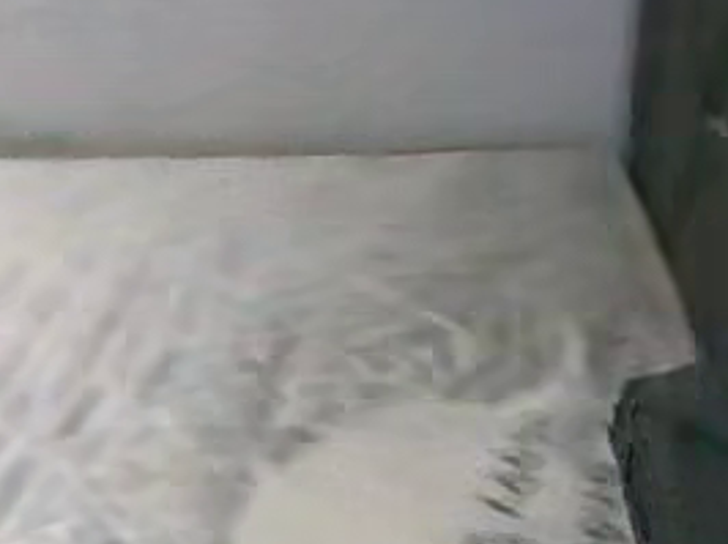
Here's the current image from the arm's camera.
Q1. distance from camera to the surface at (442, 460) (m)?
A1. About 0.533 m.

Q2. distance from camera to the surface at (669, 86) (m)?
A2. About 1.077 m.

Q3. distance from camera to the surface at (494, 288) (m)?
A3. About 1.040 m.

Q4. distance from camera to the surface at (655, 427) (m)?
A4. About 0.101 m.

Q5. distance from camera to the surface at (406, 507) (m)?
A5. About 0.487 m.

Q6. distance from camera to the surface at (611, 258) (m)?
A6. About 1.083 m.

